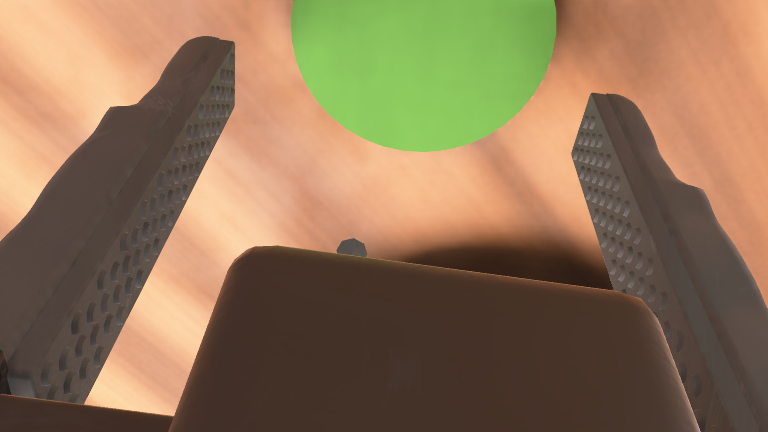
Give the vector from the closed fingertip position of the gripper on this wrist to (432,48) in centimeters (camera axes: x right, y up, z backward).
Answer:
(0.6, 1.5, -1.4)

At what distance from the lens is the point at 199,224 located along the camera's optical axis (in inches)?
8.80

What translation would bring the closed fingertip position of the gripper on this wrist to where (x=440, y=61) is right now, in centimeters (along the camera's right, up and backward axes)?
(0.9, 1.2, -1.6)

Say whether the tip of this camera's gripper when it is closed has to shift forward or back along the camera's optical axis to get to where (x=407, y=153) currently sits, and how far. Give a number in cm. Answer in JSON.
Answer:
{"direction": "forward", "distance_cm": 3.8}

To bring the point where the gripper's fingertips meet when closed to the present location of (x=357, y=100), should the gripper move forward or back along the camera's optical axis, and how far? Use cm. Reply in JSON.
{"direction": "forward", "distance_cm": 2.3}

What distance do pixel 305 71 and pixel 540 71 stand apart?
60 mm

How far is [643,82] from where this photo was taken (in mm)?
188

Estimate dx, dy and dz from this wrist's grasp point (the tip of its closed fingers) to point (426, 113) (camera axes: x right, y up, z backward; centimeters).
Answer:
(0.6, 0.0, -2.4)

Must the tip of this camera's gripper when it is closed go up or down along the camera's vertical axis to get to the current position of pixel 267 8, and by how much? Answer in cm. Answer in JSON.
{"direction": "up", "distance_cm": 2.6}

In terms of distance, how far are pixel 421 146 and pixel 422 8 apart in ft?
0.13

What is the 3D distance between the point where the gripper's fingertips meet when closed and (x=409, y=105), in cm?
2.3

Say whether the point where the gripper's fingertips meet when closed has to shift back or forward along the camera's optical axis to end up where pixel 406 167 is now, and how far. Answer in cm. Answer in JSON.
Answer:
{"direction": "forward", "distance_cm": 4.1}

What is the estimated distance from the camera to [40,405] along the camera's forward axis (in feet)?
0.21

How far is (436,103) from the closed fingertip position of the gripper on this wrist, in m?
0.02

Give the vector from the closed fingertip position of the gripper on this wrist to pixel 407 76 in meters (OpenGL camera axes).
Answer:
(0.000, 0.009, -0.018)

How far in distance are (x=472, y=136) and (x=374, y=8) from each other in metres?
0.04

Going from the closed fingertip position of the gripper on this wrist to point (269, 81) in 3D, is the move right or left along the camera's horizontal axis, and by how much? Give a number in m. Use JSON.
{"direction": "left", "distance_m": 0.037}

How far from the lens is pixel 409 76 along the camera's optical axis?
7.27 inches

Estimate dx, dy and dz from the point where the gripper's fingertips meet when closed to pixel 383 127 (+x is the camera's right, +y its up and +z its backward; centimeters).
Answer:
(-0.6, -0.3, -2.7)

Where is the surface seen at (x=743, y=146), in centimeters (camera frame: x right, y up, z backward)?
(10.0, 1.9, -19.7)
